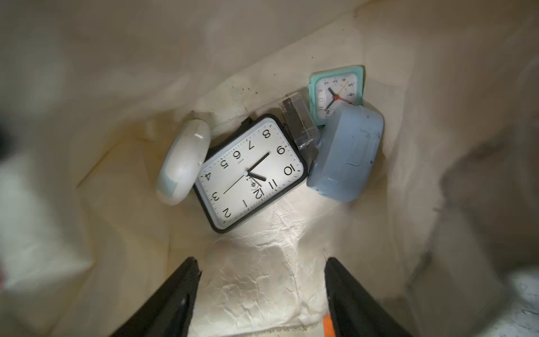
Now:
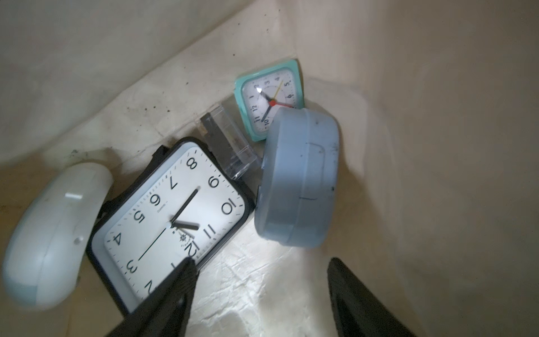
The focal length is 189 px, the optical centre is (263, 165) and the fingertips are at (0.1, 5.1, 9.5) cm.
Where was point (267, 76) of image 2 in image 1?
[337, 77]
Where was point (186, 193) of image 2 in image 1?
[259, 154]
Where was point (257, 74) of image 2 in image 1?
[330, 74]
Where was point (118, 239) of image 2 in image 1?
[208, 176]
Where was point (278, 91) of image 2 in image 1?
[342, 89]
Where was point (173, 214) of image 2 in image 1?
[248, 167]
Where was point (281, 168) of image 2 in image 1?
[337, 143]
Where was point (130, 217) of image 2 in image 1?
[218, 163]
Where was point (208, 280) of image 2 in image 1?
[262, 221]
